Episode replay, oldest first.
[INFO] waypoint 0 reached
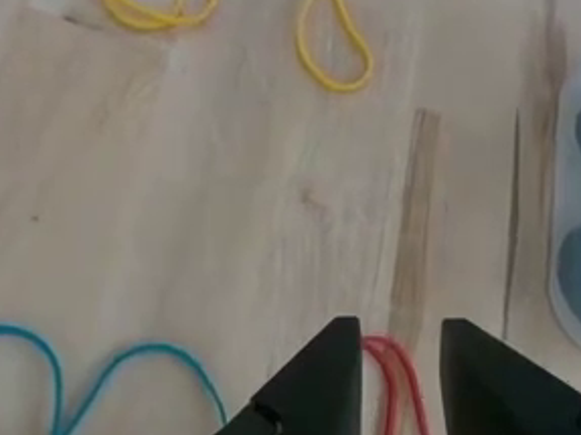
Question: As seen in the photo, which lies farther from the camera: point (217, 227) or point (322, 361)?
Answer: Point (217, 227).

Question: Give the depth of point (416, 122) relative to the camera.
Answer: 23.9cm.

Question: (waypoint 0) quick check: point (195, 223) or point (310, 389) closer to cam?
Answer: Point (310, 389).

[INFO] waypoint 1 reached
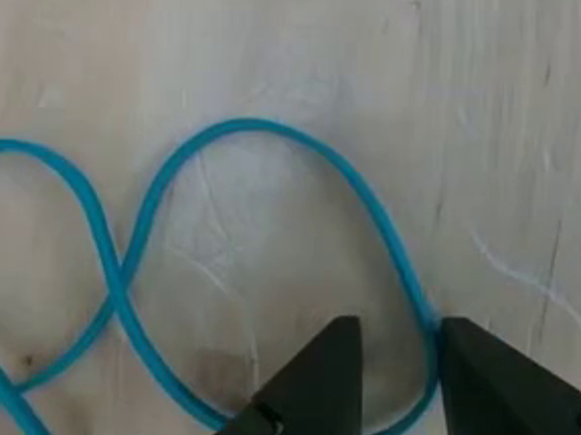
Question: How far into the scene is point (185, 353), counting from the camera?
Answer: 9.7cm.

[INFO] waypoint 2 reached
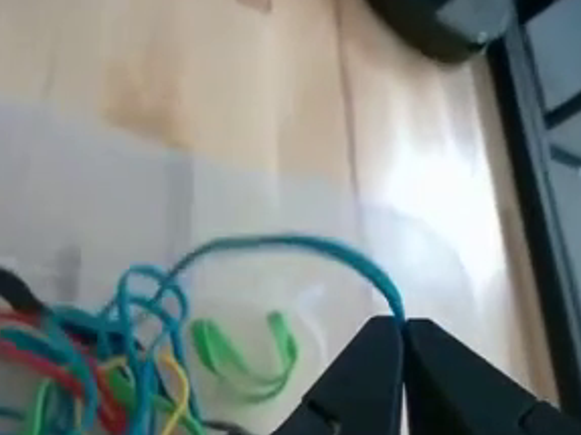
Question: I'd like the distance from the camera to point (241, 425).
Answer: 25.4cm.

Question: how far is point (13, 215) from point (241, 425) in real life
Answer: 11.3cm.

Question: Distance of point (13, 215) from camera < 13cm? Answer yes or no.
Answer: No.

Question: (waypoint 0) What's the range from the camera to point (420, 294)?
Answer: 21.8cm.

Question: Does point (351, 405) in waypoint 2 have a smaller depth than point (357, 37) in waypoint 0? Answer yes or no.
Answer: Yes.

